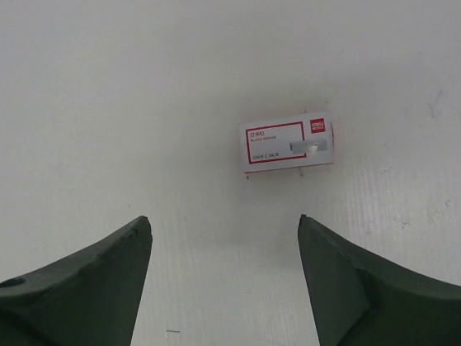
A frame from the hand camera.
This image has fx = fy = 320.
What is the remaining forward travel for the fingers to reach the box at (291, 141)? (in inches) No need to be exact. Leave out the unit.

4

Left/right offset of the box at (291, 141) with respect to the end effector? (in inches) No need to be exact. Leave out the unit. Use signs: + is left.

-2

